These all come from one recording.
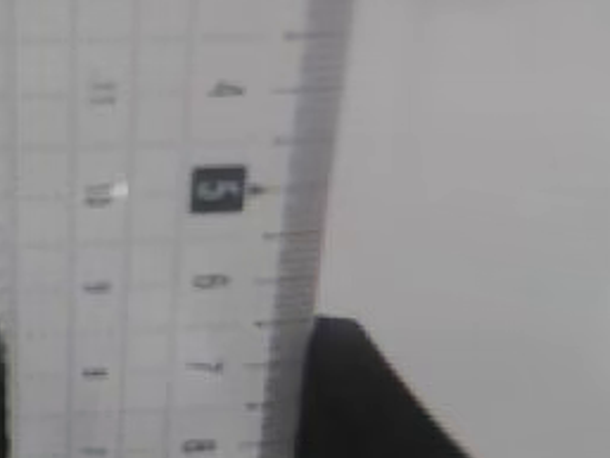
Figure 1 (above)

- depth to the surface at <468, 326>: 28.5 centimetres
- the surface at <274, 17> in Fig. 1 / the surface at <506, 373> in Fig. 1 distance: 20.1 centimetres
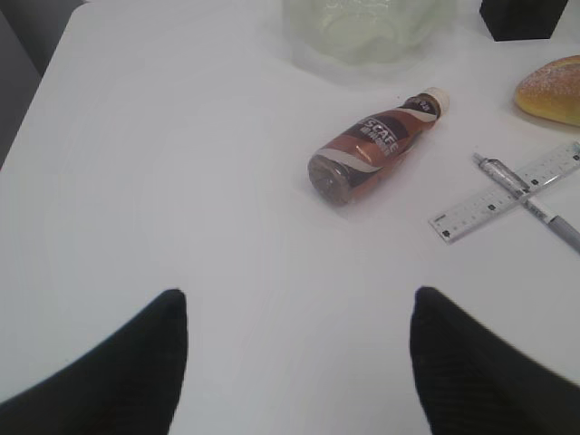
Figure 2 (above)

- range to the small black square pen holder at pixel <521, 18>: 54.7 centimetres
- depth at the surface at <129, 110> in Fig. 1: 10.1 centimetres
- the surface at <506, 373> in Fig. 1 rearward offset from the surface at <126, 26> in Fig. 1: 19.0 centimetres
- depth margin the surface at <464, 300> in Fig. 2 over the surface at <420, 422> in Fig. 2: 5.1 centimetres
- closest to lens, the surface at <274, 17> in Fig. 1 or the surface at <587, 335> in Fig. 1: the surface at <274, 17> in Fig. 1
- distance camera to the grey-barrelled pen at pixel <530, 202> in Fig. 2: 41.2 centimetres
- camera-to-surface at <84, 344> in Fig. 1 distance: 11.3 centimetres
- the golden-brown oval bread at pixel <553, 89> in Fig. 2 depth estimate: 44.5 centimetres
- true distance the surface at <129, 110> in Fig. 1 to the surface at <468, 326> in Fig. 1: 19.4 centimetres
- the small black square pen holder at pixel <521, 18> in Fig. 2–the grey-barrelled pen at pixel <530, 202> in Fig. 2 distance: 26.8 centimetres
